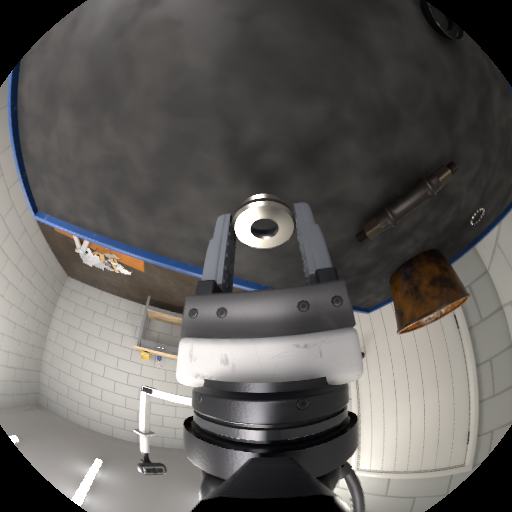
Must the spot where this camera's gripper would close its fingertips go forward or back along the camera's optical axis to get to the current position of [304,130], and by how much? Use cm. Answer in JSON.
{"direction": "back", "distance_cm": 2.8}

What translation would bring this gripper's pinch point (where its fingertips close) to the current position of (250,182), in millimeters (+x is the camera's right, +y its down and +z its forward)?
(-10, -29, 7)

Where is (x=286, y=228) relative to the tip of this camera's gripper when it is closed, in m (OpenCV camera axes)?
(0.015, 0.009, -0.008)

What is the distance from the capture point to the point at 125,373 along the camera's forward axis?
7.033ft

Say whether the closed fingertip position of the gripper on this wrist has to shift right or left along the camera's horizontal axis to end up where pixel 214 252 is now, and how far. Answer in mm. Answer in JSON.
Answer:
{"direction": "left", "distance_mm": 29}

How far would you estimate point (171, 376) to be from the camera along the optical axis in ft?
8.36

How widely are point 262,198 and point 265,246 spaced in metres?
0.04

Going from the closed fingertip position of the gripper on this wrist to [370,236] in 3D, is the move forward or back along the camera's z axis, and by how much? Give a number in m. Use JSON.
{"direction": "forward", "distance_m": 0.028}

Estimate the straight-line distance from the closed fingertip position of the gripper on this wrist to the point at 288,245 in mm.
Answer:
74

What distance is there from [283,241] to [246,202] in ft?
0.13

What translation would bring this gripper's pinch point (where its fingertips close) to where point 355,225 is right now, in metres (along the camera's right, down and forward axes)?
(0.096, -0.004, 0.040)

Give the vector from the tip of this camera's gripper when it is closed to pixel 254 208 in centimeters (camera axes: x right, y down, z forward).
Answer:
(-0.6, 0.0, -2.1)

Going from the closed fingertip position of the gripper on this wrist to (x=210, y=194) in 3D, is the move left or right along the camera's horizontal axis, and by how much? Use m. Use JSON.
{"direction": "left", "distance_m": 0.043}

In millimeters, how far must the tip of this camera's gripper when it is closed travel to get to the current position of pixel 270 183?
30

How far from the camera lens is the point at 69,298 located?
2160mm

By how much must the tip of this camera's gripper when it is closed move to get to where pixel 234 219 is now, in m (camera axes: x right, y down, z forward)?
(-0.019, 0.004, -0.013)

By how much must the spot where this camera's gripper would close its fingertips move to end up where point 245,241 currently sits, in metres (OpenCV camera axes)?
(-0.013, 0.017, 0.002)

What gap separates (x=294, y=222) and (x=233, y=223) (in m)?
0.04

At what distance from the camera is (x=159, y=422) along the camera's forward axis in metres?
1.92

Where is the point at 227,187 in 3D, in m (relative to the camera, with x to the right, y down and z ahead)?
(-0.022, -0.054, 0.137)
